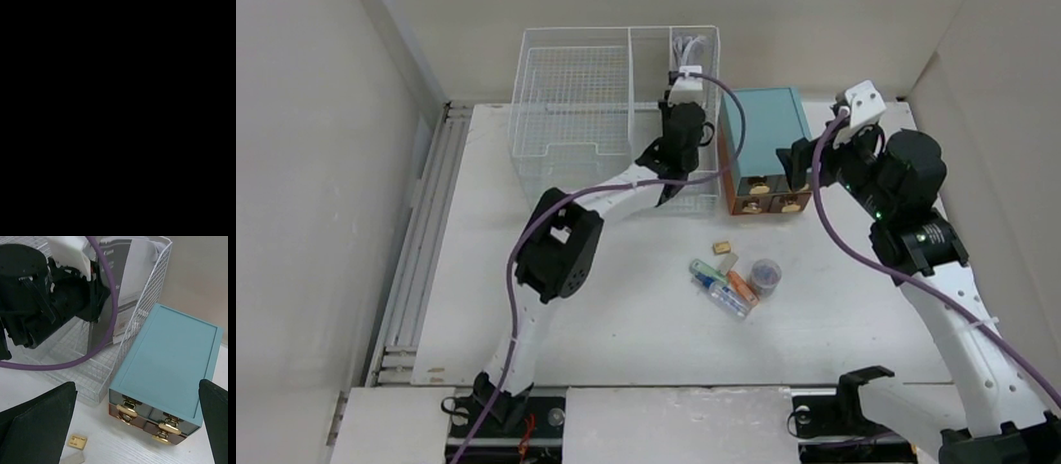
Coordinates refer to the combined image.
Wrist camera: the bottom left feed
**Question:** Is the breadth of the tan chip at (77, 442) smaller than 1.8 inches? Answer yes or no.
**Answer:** Yes

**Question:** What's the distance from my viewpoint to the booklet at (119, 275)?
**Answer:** Roughly 15.4 inches

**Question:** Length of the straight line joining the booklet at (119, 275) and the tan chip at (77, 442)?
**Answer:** Roughly 13.2 inches

